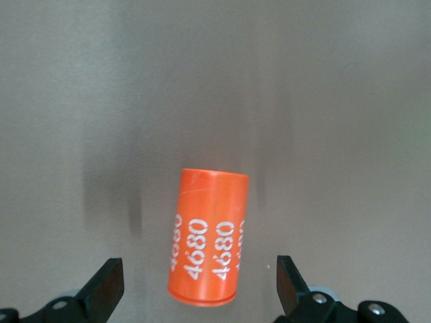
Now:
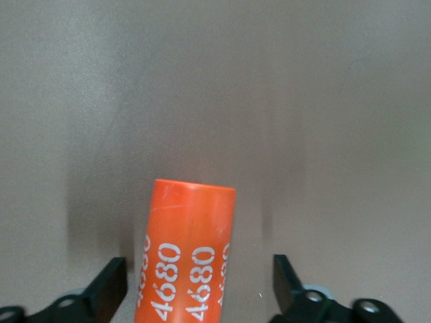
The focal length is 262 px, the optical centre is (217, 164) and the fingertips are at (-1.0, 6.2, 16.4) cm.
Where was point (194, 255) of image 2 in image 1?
[218, 228]
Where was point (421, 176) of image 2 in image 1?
[407, 165]
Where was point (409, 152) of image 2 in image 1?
[397, 144]
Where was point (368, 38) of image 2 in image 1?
[359, 44]
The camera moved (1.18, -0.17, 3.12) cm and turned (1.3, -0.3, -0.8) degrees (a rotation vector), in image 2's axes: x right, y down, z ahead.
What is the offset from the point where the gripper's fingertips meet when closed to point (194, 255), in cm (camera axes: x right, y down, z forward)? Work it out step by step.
In image 1: (218, 228)
Lens distortion: small
Without the rotation = (218, 228) rotated by (-1.3, 0.3, 0.8) degrees = (218, 234)
Parallax in x = 218 - 194 = 24 px
Pixels from centre = 218 - 217 = 1 px
Depth = (focal length · move right - pixels from centre · move ahead) / parallax = (262 · 1.18 - 1 · 3.12) / 24 = (309.16 - 3.12) / 24 = 306.04 / 24 = 12.8 cm
Right of the camera = (x - centre x) · depth / focal length = (194 - 217) · 12.8 / 262 = -1.1 cm
Down from the camera = (y - centre y) · depth / focal length = (255 - 164) · 12.8 / 262 = 4.4 cm
From the fingertips = (right, down, depth) - fingertips = (-1.1, 4.4, 12.8) - (-1.0, 6.2, 16.4) = (-0.1, -1.8, -3.6) cm
Between the fingers? no
